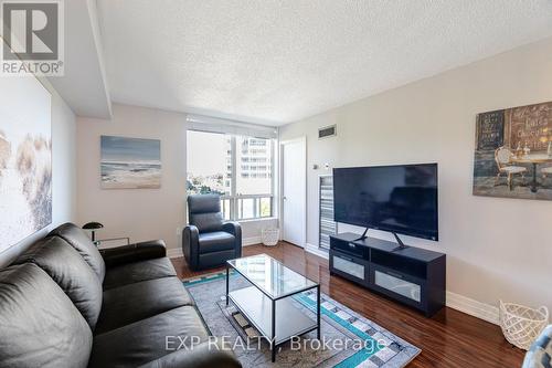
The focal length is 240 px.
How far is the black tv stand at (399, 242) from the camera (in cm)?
269.7
